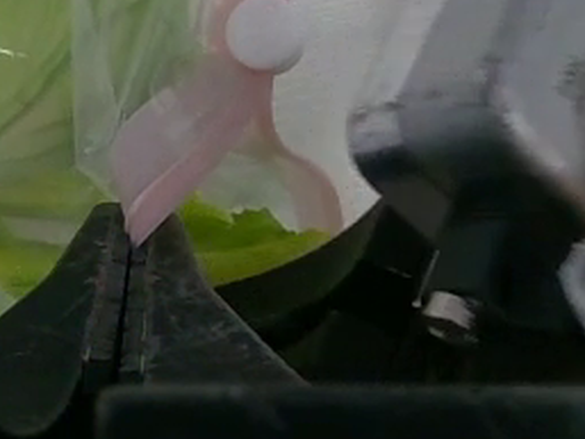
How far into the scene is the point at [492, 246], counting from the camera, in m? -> 0.104 m, roughly.
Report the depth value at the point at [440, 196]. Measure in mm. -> The camera is 97 mm from the point at [440, 196].
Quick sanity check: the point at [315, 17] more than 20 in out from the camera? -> No.
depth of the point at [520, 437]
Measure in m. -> The camera is 0.035 m from the point at [520, 437].
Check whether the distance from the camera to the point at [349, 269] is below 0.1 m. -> No.
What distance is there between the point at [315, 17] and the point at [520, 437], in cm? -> Approximately 31.7 cm.
